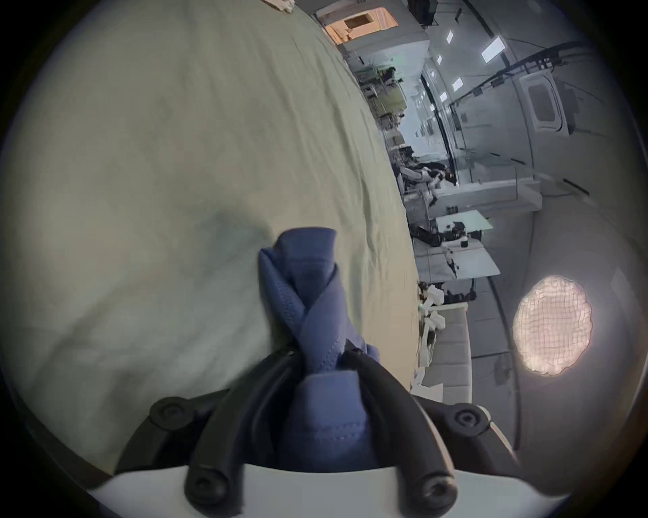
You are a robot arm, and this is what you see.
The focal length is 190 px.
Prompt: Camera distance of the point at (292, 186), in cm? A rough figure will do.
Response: 13 cm.

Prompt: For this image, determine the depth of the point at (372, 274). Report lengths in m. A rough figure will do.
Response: 0.27 m.

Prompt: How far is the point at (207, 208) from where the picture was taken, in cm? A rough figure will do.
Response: 8 cm.

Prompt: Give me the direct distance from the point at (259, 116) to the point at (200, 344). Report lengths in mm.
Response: 146 mm.

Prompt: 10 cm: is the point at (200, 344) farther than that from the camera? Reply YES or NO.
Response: NO.

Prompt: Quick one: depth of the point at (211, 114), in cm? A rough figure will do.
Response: 7 cm.

